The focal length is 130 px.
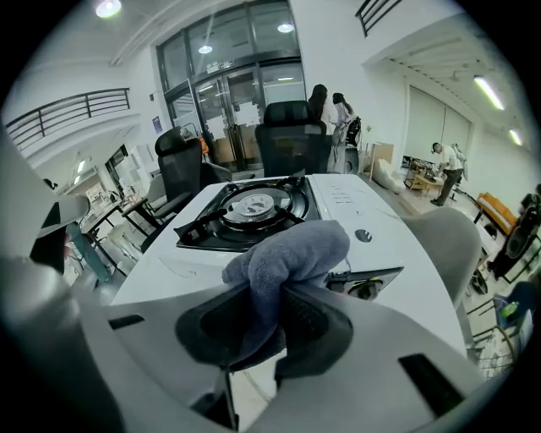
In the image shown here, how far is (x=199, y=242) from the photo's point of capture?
0.561ft

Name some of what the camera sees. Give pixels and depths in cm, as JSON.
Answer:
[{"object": "stove", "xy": [253, 211], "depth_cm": 22.1}, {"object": "cloth", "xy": [283, 262], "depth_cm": 8.9}]

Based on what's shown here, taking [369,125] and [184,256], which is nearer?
[184,256]

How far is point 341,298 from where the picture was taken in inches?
2.52

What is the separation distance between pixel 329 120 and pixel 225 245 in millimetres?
1952

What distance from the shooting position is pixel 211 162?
3234mm

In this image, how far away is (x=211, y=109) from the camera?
7.761 feet

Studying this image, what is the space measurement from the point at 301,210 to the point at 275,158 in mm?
844

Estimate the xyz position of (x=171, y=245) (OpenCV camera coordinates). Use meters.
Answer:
(-0.261, 0.070, 0.296)

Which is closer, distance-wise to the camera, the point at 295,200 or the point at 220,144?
the point at 295,200

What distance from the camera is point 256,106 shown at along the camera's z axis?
2266 millimetres

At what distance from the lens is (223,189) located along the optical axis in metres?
0.30

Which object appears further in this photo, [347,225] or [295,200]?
[295,200]

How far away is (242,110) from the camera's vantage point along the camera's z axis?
235.4 centimetres

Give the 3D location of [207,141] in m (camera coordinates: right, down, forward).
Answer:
(-1.569, -2.056, 2.877)

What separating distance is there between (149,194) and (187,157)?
965 millimetres

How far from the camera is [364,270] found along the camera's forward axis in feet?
0.34

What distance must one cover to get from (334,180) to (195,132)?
11.803 ft
